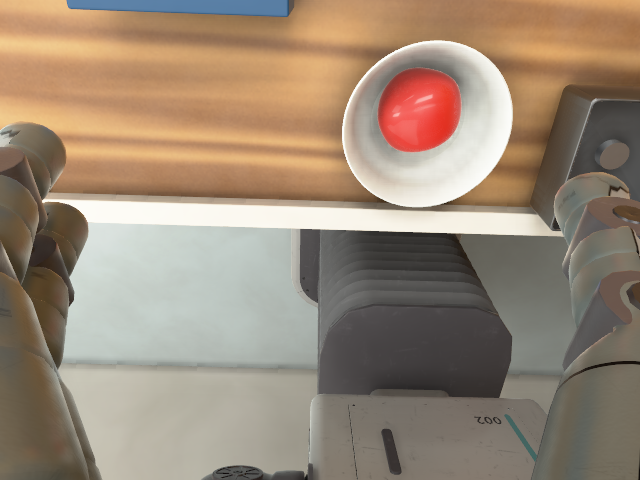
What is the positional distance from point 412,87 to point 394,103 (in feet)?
0.066

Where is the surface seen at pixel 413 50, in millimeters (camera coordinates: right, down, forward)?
(79, -159, 386)

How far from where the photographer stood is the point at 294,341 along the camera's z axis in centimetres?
181.0

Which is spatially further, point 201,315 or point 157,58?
point 201,315

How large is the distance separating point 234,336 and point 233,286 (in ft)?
0.798

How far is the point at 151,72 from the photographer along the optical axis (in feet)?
1.412

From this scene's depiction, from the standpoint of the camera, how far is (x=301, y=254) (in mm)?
1298

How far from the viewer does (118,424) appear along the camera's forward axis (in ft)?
5.358

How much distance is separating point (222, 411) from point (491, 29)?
160.8 centimetres

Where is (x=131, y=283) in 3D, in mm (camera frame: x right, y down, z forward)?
(-684, 158, 1667)

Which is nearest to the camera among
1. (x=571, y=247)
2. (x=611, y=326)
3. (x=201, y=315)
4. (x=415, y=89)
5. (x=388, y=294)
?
(x=611, y=326)

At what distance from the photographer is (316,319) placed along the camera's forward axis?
1.752 metres

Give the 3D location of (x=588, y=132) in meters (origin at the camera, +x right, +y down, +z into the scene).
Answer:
(0.267, -0.107, 0.456)

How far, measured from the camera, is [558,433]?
6.3 centimetres

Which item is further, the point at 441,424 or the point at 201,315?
the point at 201,315

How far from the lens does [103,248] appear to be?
62.60 inches

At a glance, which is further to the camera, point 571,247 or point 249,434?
point 249,434

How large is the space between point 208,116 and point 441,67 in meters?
0.226

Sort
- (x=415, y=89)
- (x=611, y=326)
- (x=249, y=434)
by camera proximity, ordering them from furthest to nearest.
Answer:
(x=249, y=434), (x=415, y=89), (x=611, y=326)

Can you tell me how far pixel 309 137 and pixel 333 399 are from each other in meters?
0.401

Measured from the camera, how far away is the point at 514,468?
0.544m

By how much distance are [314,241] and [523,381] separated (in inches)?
46.39

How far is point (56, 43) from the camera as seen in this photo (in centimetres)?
41.8
